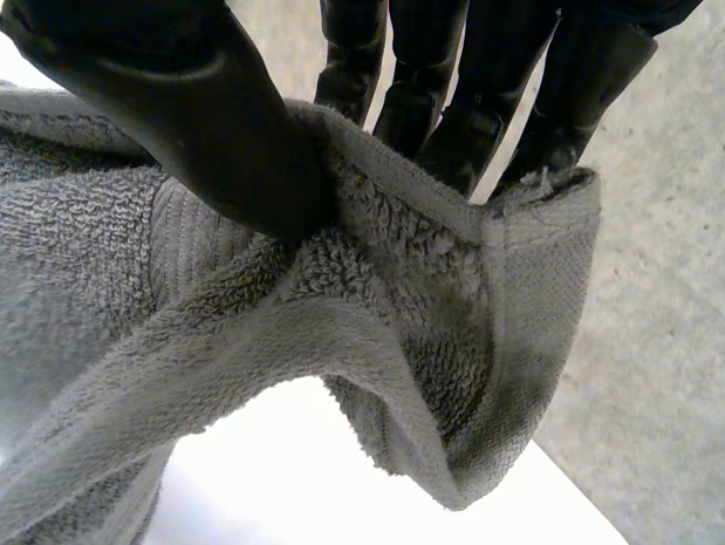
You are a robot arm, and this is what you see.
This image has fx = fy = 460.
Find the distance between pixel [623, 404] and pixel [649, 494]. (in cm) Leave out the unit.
12.1
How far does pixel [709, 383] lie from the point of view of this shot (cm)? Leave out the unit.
55.8
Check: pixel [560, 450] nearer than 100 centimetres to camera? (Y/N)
Y
